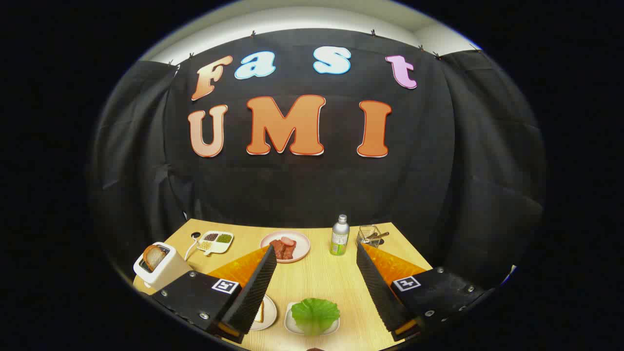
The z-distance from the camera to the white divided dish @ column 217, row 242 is 55.3cm.
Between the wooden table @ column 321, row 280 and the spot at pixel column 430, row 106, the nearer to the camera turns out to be the wooden table @ column 321, row 280.
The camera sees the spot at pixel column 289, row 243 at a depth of 59.7cm.
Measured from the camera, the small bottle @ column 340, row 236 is 52.4cm away.
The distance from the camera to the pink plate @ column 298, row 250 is 59.1cm.
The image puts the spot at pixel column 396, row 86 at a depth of 60.5cm.
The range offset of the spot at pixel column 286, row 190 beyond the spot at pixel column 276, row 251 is 25.0cm.
